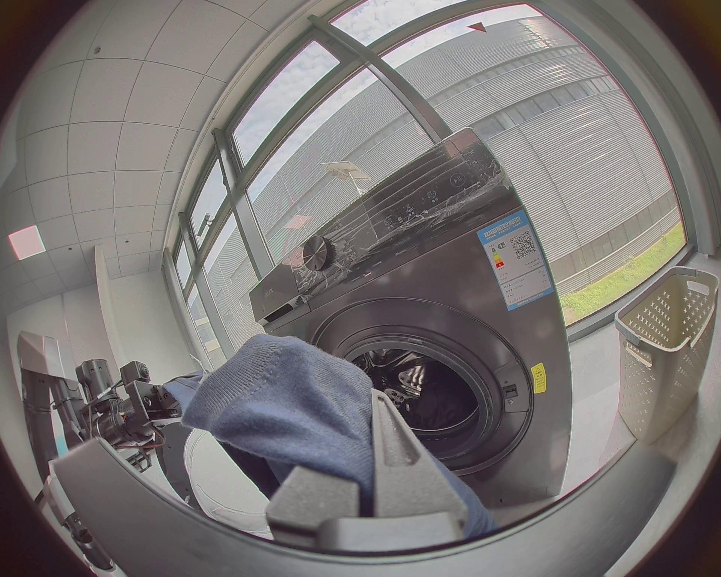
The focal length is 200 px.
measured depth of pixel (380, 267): 283 mm
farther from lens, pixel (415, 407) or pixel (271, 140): pixel (271, 140)
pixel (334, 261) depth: 314 mm
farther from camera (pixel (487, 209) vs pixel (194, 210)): pixel (194, 210)
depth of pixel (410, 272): 266 mm
